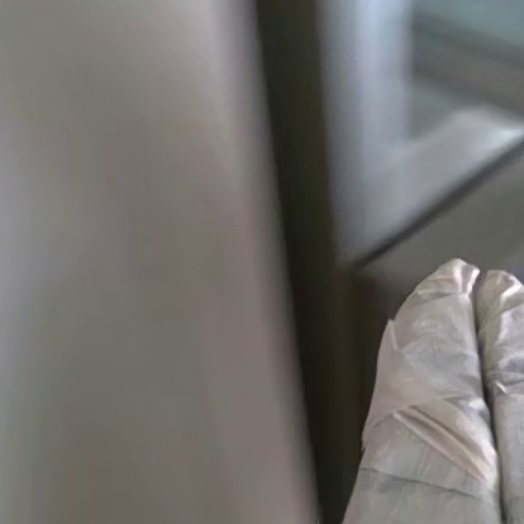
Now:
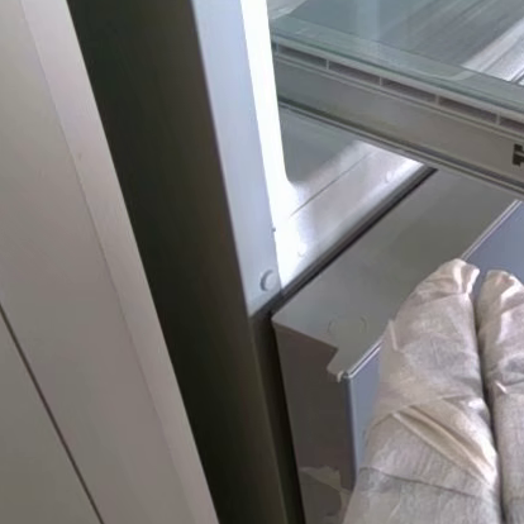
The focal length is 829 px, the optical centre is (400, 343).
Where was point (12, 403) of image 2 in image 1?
[143, 313]
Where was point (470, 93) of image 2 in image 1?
out of view
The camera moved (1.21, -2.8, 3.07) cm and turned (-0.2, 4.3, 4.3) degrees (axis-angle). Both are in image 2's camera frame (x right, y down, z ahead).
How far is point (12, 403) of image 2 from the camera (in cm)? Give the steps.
Match in image 1: (143, 313)
Lens distortion: small
Without the rotation = (143, 313) rotated by (0.2, -4.3, -4.3) degrees = (71, 332)
Disparity in y = 332 - 403 = -71 px
Pixels from centre = 332 - 343 = -11 px
Depth = (focal length * move down - pixels from centre * move ahead) / disparity = (829 * (-2.8) - (-11) * 3.07) / (-71) = (-2321.2 - (-33.77)) / (-71) = -2287.43 / (-71) = 32.2 cm
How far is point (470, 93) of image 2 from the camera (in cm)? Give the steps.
Match in image 1: out of view, so can't triangulate
Depth by eye ~ 36.8 cm
